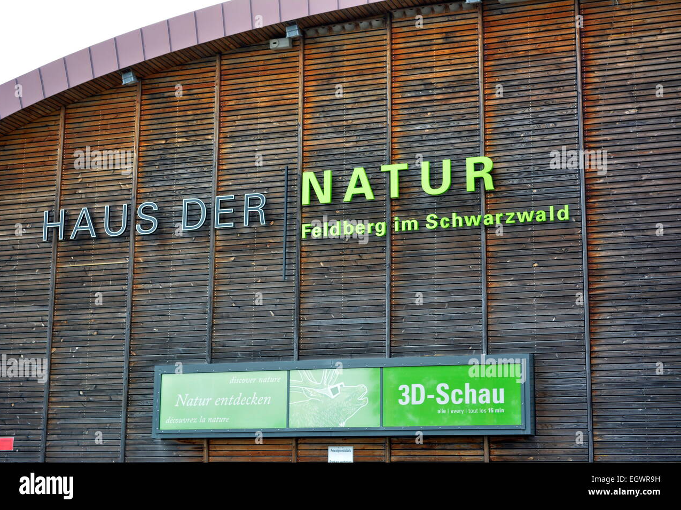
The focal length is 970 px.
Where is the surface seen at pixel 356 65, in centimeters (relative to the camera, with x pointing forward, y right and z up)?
(1878, 31, 365)

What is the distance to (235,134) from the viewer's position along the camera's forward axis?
19.3m

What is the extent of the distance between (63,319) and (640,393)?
1117 centimetres

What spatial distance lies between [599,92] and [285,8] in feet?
20.0

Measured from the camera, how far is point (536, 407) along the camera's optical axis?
16.6m

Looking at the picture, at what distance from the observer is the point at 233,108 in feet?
63.8

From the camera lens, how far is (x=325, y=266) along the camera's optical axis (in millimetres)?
18250

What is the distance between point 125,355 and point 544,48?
9.88 m

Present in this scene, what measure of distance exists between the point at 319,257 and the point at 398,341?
7.26 ft

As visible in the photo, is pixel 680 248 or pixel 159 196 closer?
pixel 680 248

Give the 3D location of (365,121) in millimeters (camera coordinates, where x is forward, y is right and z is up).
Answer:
(18547, 478, 2539)

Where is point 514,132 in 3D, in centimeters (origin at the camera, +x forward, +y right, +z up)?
(1767, 315, 223)

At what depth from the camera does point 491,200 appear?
17.5 meters

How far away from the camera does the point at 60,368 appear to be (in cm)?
1946

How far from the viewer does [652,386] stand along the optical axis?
16.2 metres

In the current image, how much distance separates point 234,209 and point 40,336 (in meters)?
4.79

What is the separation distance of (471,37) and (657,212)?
15.5ft

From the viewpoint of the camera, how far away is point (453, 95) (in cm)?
1810

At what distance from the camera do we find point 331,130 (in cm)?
1870
